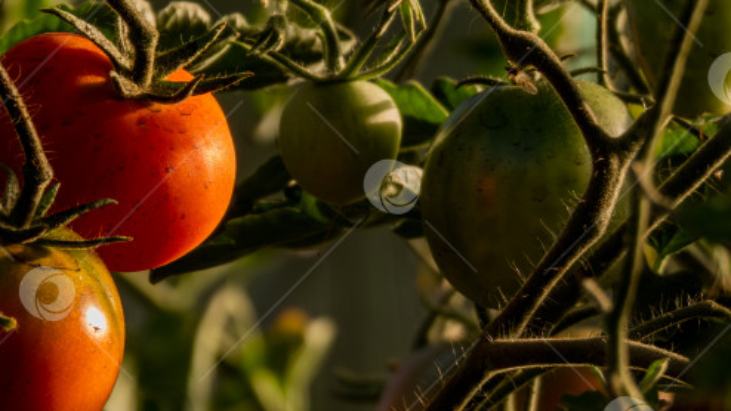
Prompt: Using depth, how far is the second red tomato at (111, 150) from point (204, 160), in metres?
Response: 0.025 m.

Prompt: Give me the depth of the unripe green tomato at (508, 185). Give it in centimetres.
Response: 43.6 cm.

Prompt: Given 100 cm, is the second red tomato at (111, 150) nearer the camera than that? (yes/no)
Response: Yes.

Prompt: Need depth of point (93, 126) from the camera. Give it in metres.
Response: 0.418 m.

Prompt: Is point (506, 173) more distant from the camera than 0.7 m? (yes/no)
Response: No.

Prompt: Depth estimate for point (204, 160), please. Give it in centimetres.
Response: 43.0 cm.

